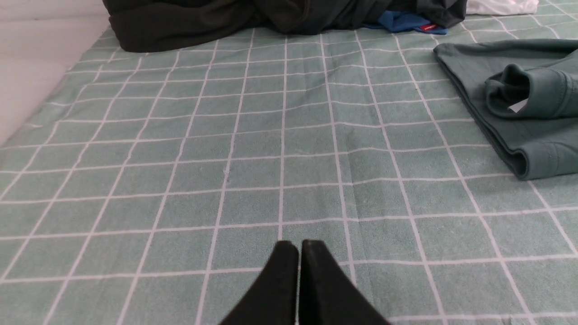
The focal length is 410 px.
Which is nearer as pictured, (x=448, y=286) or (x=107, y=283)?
(x=448, y=286)

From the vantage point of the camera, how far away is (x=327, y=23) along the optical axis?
0.554 metres

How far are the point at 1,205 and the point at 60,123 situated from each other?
0.401 ft

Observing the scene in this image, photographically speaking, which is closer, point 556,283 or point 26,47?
point 556,283

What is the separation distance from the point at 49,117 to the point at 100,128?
0.073 metres

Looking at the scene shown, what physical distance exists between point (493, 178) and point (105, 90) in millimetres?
424

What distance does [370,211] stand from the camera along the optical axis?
0.304 metres

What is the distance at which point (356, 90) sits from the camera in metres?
0.444

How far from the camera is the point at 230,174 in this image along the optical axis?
349mm

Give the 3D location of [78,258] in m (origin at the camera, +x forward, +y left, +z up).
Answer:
(0.292, 0.151, -0.065)

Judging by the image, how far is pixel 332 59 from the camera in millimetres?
506

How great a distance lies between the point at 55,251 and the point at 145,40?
0.350 metres

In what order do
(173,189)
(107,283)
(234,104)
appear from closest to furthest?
(107,283), (173,189), (234,104)

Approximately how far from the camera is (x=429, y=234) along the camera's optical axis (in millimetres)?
284

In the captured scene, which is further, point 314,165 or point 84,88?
point 84,88

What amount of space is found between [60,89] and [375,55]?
1.267 ft

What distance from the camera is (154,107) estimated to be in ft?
1.470

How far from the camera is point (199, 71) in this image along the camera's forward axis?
0.507 meters

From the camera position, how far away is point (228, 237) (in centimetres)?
29.6

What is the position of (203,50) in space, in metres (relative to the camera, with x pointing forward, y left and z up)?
(0.553, 0.118, 0.158)

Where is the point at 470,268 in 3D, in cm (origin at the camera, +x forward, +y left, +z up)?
(26.0, -11.4, -6.4)

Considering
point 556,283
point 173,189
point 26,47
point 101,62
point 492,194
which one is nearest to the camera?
point 556,283

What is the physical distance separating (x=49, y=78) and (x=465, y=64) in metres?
0.537
